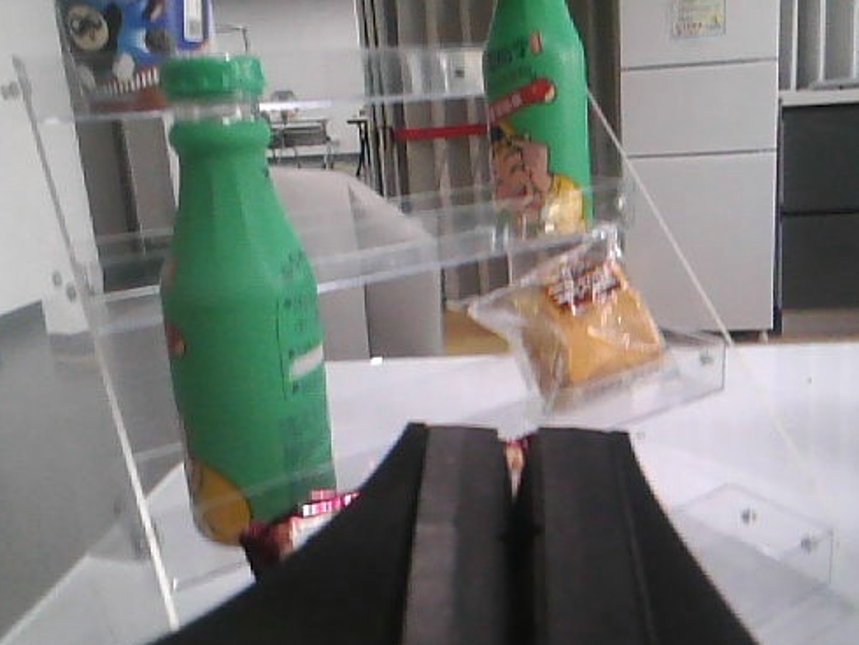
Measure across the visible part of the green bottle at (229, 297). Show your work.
True size ≈ 6.4 cm
Edge pixels: (162, 306), (315, 286)
Apparent size = √((315 − 162)² + (306 − 286)²) = 154 px
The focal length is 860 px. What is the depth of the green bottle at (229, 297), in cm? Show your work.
Depth = focal length × true size ÷ apparent size = 860 × 6.4 ÷ 154 = 35.7 cm
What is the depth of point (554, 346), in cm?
49.0
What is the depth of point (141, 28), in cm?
45.4
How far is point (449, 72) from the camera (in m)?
0.59
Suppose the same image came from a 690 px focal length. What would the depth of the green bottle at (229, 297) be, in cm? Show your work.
Depth = focal length × true size ÷ apparent size = 690 × 6.4 ÷ 154 = 28.7 cm
